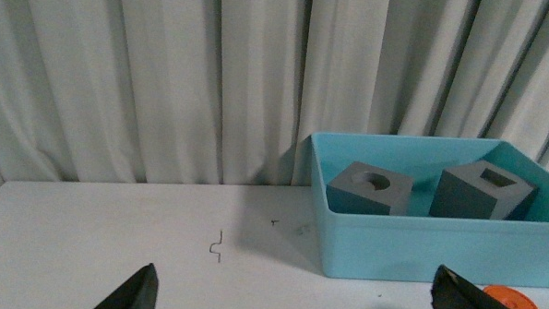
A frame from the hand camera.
To bring the tool in line with the box at (420, 243), nudge it right.
